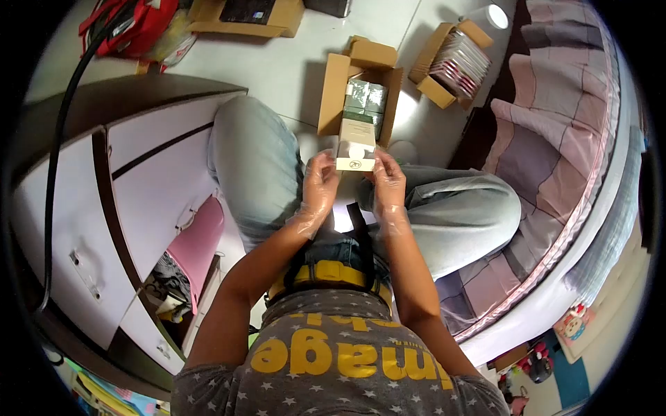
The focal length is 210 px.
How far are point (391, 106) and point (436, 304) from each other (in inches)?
16.58

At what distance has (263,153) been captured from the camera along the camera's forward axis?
0.376 metres

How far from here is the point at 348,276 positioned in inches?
14.58

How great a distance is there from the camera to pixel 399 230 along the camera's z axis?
352 mm

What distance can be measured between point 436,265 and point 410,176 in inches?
8.90

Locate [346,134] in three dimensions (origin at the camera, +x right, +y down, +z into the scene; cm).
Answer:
(2.7, -12.8, 39.9)

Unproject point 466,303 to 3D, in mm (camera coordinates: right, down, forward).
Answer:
(298, 230, 363)

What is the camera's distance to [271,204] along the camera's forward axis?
39.6 cm

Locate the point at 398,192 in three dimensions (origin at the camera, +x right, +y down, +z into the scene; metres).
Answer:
(0.119, -0.015, 0.369)

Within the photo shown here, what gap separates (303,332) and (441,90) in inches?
22.91

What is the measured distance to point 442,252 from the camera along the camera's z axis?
360 millimetres

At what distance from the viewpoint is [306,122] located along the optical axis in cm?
61.5

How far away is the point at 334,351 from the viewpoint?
173 millimetres

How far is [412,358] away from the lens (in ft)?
0.552

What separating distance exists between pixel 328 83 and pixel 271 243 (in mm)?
361

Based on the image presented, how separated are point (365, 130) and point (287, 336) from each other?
38.8 centimetres

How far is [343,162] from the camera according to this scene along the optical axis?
14.52 inches
